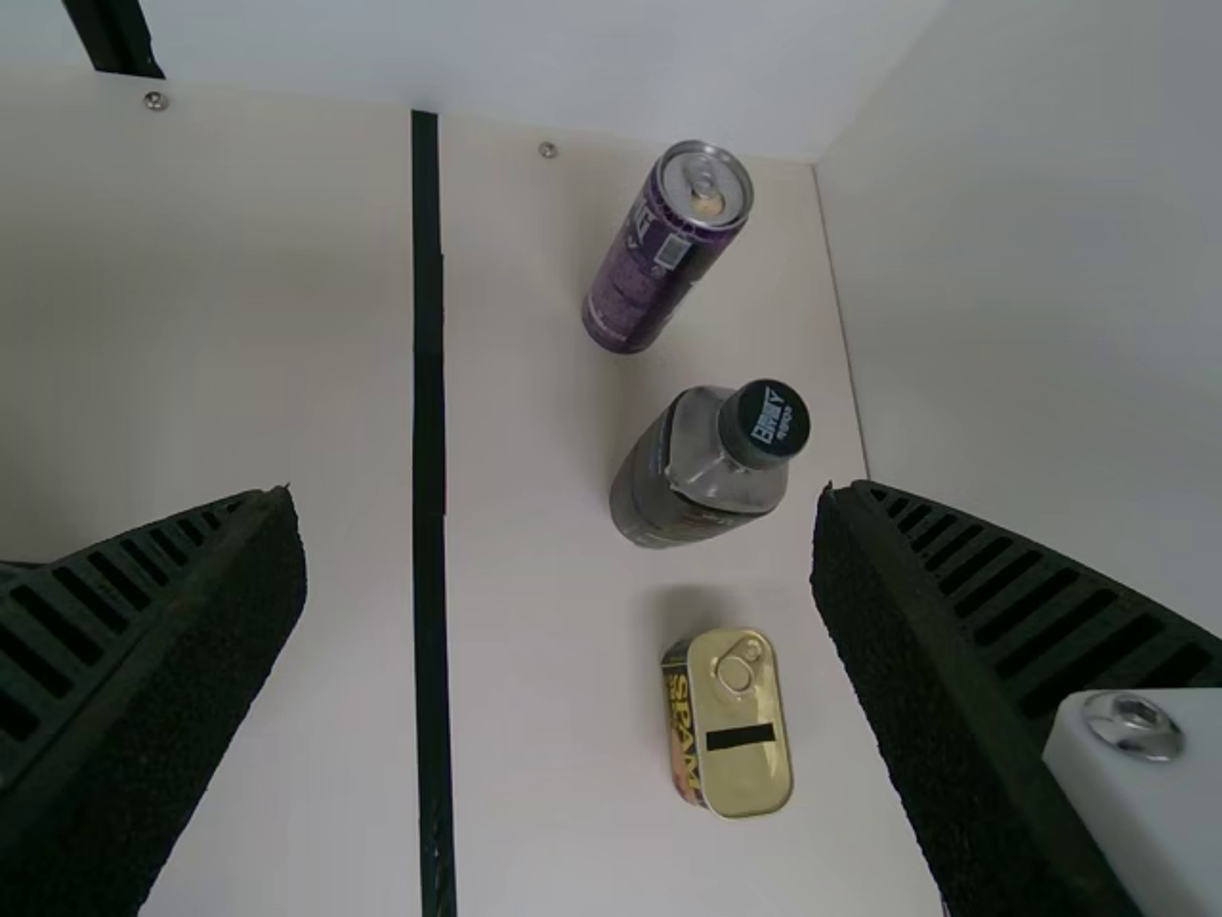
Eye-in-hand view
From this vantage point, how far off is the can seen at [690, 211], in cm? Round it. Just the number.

38

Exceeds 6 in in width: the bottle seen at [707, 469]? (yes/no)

no

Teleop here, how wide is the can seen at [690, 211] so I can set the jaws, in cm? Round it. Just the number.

5

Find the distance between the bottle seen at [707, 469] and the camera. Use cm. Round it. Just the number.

36

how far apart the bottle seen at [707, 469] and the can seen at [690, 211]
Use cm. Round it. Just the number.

13

